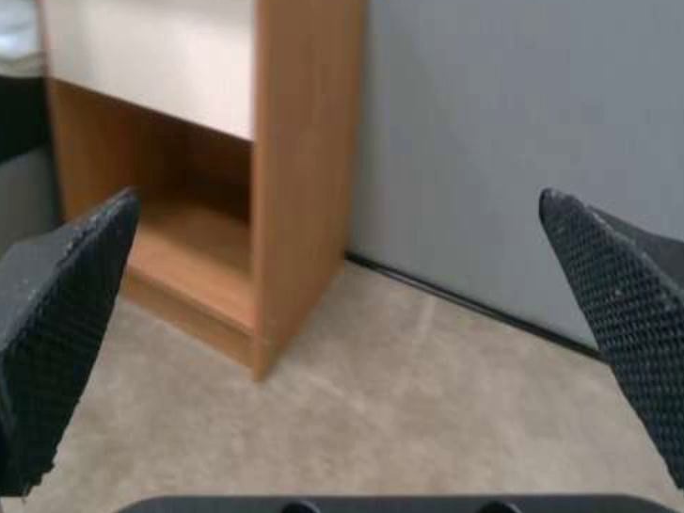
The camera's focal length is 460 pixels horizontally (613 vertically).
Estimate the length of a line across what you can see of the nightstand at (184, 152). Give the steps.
Actual size ≈ 49.5 cm
Edges: (55, 143), (354, 164)
Apparent size = √((354 − 55)² + (164 − 143)²) = 300 px
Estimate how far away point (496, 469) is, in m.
0.567
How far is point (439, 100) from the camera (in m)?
0.734
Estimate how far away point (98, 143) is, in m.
0.782
